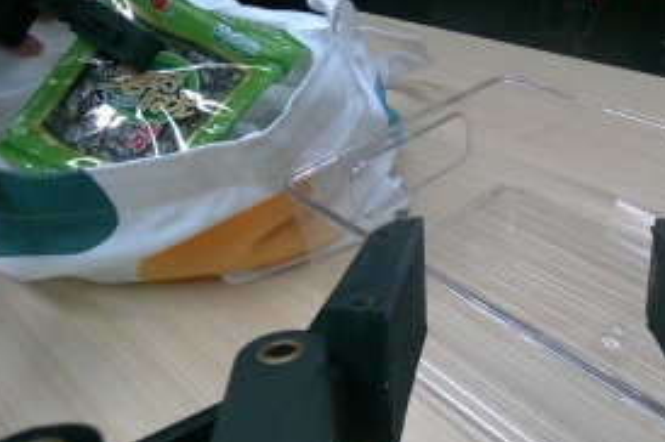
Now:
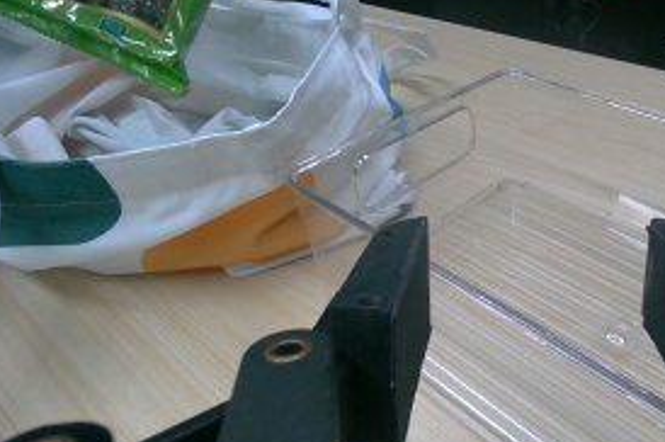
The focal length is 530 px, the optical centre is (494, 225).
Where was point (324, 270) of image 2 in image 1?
[320, 277]
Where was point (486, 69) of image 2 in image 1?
[482, 76]
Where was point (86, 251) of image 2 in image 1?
[83, 260]
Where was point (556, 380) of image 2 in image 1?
[553, 384]
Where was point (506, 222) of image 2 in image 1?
[501, 227]
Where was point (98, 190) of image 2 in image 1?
[95, 200]
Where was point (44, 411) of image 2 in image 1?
[42, 421]
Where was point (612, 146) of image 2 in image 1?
[607, 152]
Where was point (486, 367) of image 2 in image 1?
[483, 372]
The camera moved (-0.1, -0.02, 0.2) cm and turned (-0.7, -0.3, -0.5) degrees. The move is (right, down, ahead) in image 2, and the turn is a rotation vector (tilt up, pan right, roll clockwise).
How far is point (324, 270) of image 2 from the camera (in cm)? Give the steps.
In image 1: (320, 277)
Lens distortion: small
With the camera's turn undone = (320, 277) rotated by (0.7, 0.3, 0.5) degrees = (323, 269)
Disparity in x = 323 - 324 = -1 px, too small to triangulate
Estimated depth ≈ 28.8 cm
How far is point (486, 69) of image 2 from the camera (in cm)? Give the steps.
In image 1: (482, 76)
Lens distortion: small
With the camera's turn undone = (482, 76) rotated by (0.7, 0.3, 0.5) degrees = (486, 69)
Disparity in x = 486 - 486 = 0 px, too small to triangulate
Estimated depth ≈ 52.2 cm
